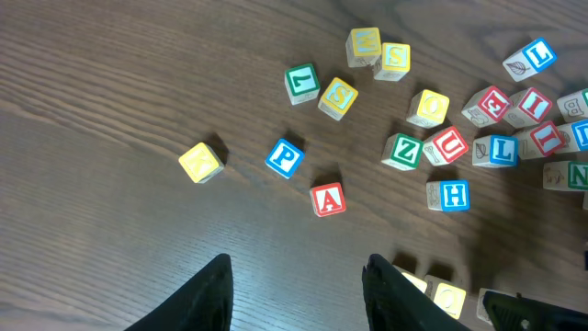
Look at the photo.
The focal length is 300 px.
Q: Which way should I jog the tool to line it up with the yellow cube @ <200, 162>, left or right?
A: left
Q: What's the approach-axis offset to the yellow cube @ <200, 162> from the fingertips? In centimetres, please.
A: 19.8 cm
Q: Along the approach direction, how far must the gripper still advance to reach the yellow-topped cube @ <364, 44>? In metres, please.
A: 0.269 m
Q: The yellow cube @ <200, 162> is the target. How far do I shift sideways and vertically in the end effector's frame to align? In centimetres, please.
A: left by 9.5 cm; down by 5.6 cm
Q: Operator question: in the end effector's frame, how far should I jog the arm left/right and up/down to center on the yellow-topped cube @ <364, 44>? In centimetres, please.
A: right by 7.2 cm; up by 4.9 cm
